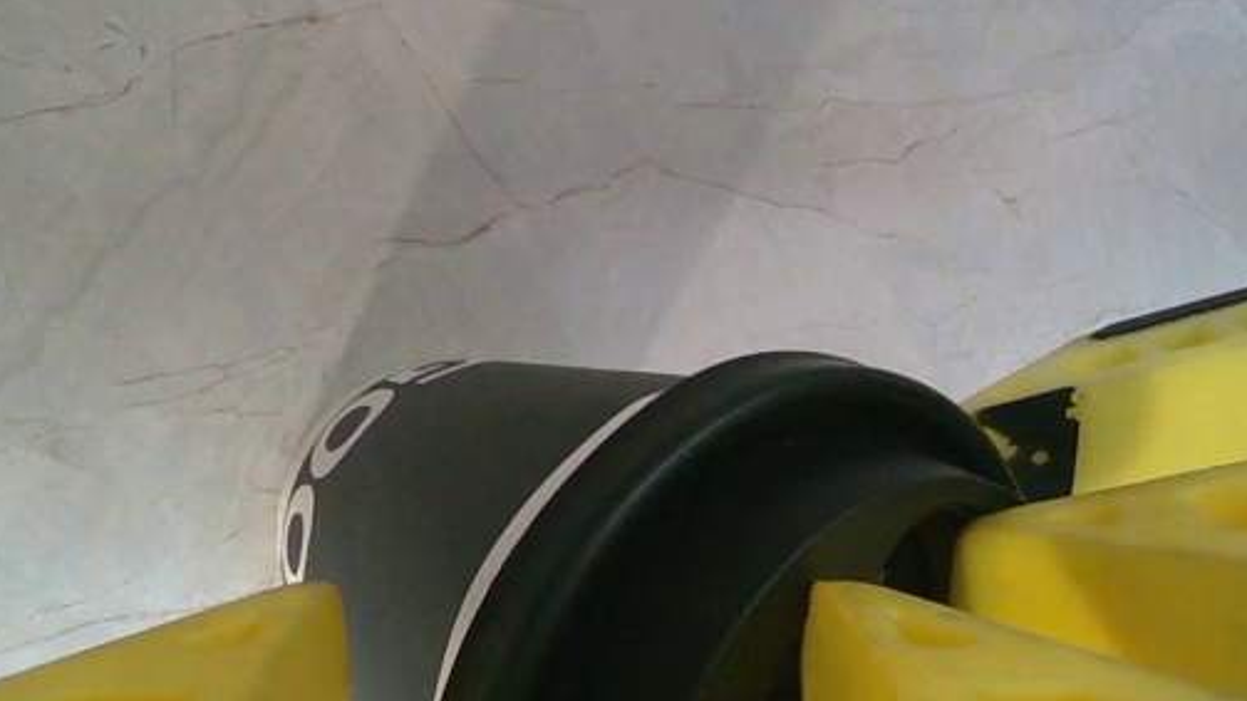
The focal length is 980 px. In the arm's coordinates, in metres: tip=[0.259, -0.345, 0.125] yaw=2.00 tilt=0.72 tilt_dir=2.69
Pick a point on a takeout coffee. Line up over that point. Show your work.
Takeout coffee: pixel (531, 516)
Going straight down, the gripper lands at: (574, 638)
Offset right in the image ≈ 0.001 m
Offset up in the image ≈ 0.009 m
Image right, in the arm's axes = (cos(yaw), sin(yaw)) = (cos(2.00), sin(2.00)) = (-0.416, 0.909)
Image up, in the arm's axes = (-sin(yaw), cos(yaw)) = (-0.909, -0.416)
Move = offset right * image right + offset up * image up = 0.001 * (-0.416, 0.909) + 0.009 * (-0.909, -0.416) = (-0.009, -0.003) m
Goal = tip + move = (0.259, -0.345) + (-0.009, -0.003) = (0.250, -0.348) m
Length of the move = sqrt((-0.009)^2 + (-0.003)^2) = 0.009 m
Lined up to begin with (within 0.02 m)? 0.009 < 0.02, so yes
